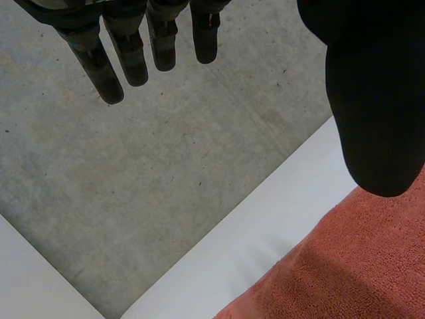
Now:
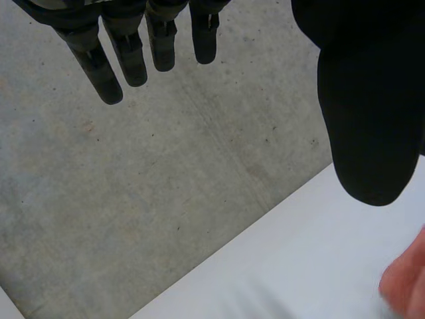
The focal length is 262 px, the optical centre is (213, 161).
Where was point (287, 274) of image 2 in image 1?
[317, 196]
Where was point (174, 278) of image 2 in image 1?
[203, 232]
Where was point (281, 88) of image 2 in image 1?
[287, 28]
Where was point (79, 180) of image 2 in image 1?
[96, 147]
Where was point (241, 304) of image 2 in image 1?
[273, 232]
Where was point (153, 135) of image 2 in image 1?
[161, 93]
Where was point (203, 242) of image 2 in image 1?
[227, 195]
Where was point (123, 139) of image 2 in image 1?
[133, 101]
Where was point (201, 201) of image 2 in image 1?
[219, 154]
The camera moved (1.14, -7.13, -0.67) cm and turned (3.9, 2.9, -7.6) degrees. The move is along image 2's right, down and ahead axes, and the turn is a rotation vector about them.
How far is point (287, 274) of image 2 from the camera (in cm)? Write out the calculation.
In image 1: (317, 196)
Lens distortion: small
Without the rotation = (317, 196) rotated by (-3.9, -2.9, 7.6) degrees = (297, 226)
Shift in y = 226 - 274 = -48 px
Pixels from centre = 226 - 161 = 65 px
Depth = (focal length × move down - pixels from centre × move ahead) / shift = (262 × (-7.13) - 65 × (-0.67)) / (-48) = (-1868.06 - (-43.55)) / (-48) = -1824.51 / (-48) = 38.0 cm
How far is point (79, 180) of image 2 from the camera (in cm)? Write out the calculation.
In image 1: (96, 147)
Lens distortion: small
Without the rotation = (96, 147) rotated by (-3.9, -2.9, 7.6) degrees = (82, 148)
Shift in y = 148 - 180 = -32 px
Pixels from centre = 148 - 161 = -13 px
Depth = (focal length × move down - pixels from centre × move ahead) / shift = (262 × (-7.13) - (-13) × (-0.67)) / (-32) = (-1868.06 - 8.71) / (-32) = -1876.77 / (-32) = 58.6 cm
